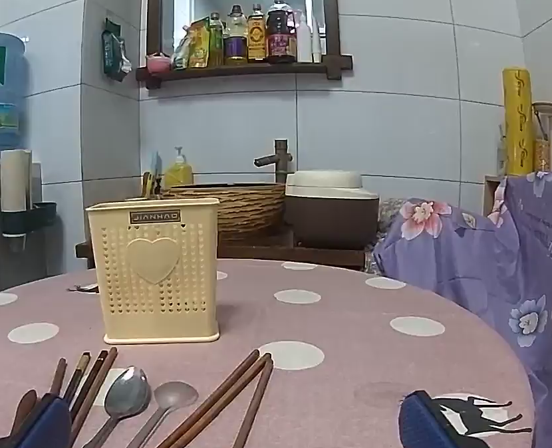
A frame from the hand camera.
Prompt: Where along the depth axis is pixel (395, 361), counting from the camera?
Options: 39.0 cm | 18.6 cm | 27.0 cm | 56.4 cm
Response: 39.0 cm

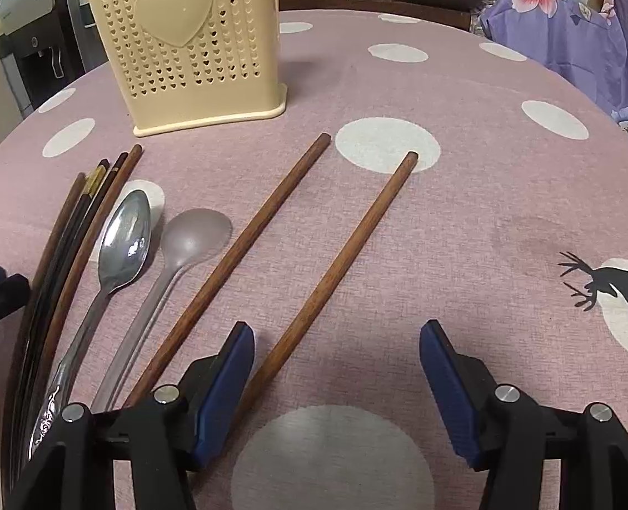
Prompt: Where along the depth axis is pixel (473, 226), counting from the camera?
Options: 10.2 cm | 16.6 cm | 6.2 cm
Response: 16.6 cm

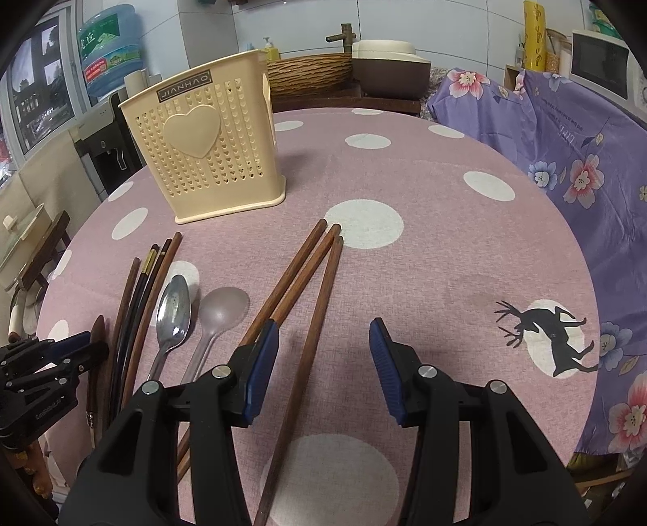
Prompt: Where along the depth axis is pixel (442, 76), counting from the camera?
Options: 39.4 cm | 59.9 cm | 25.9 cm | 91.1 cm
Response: 59.9 cm

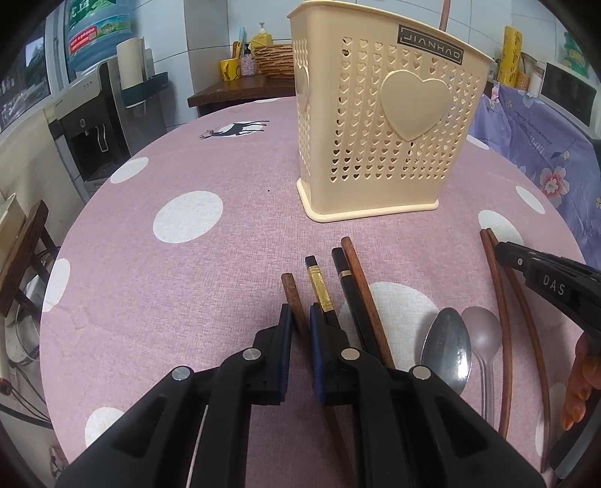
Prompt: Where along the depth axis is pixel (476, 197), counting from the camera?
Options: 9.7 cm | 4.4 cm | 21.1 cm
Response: 21.1 cm

